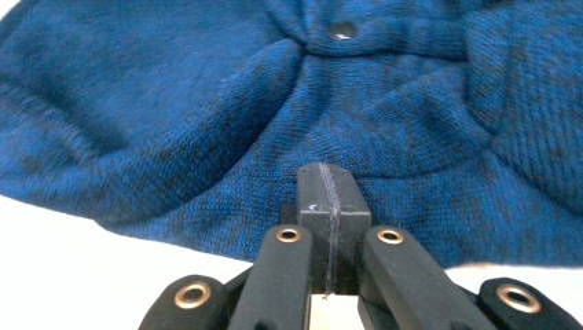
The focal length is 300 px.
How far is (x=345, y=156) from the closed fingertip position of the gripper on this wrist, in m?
0.01

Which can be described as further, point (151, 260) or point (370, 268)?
point (151, 260)

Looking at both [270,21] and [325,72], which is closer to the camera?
[325,72]

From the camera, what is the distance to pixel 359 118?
0.417 ft

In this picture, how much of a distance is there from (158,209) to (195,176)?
0.02 meters

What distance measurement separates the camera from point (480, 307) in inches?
2.22

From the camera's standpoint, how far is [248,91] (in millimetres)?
126

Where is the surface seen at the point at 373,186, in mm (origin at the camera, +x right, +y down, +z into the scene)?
(29, 8, 106)

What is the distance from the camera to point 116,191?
10.6cm

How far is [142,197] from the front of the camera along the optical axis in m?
0.11

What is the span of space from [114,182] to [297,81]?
88 mm

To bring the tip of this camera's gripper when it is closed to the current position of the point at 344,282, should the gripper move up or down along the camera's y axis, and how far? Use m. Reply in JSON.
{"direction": "down", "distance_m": 0.025}

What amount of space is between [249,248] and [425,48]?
130 millimetres

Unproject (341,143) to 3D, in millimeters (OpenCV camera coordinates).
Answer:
(20, -8, 117)

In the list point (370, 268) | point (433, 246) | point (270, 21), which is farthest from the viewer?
point (270, 21)

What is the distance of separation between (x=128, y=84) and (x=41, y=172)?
65mm

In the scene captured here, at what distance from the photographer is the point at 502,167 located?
0.408 feet

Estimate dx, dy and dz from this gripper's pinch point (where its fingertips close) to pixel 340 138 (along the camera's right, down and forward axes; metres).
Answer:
(0.011, -0.017, 0.007)

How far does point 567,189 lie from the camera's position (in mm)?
109

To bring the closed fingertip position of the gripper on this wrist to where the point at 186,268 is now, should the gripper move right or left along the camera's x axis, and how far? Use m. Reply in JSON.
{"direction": "left", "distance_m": 0.044}

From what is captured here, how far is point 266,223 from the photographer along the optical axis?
104 millimetres

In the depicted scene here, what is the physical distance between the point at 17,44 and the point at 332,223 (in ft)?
0.68

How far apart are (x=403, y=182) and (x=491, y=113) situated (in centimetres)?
4.3

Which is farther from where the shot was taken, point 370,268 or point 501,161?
point 501,161

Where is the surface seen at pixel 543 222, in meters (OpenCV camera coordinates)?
(0.099, 0.022, 0.116)

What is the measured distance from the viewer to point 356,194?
0.09m

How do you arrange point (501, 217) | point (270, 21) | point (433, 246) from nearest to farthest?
1. point (433, 246)
2. point (501, 217)
3. point (270, 21)
